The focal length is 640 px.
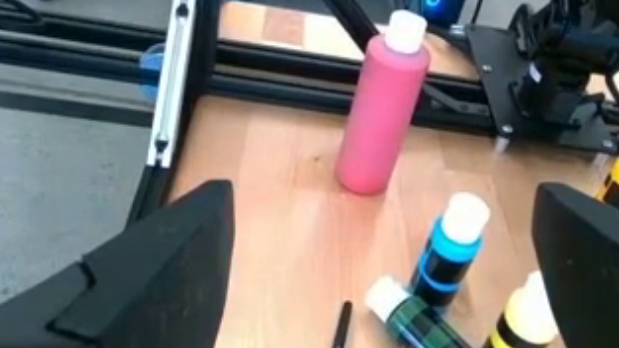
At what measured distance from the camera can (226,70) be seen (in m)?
0.639

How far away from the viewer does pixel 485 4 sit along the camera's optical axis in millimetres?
2744

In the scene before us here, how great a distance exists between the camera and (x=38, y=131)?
173.1cm

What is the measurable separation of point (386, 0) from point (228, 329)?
75.51 inches

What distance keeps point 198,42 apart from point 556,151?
1.225ft

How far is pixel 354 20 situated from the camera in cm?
55.8

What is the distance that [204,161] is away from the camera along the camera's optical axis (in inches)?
21.98

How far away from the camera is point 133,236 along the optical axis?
8.5 centimetres

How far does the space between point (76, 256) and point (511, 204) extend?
3.739 ft

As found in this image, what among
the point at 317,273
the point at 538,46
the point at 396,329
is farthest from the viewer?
the point at 538,46

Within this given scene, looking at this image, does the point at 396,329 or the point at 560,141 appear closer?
the point at 396,329

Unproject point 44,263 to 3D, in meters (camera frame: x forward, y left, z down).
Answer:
(1.441, 0.573, 0.191)

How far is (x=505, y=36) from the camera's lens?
0.756 m

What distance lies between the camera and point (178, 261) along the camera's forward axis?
0.081m

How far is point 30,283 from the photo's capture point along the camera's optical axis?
55.32 inches

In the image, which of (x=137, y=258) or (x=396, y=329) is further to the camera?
(x=396, y=329)

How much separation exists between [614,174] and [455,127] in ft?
0.524

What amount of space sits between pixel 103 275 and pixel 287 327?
391mm

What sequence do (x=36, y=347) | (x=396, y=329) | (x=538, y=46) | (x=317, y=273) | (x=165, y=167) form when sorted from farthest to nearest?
(x=538, y=46) > (x=165, y=167) > (x=317, y=273) > (x=396, y=329) > (x=36, y=347)

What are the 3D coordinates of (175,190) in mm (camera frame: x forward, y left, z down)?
(531, 109, 12)

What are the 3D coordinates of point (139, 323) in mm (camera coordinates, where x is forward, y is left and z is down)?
(70, 18, 15)

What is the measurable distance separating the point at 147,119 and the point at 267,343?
148.0cm
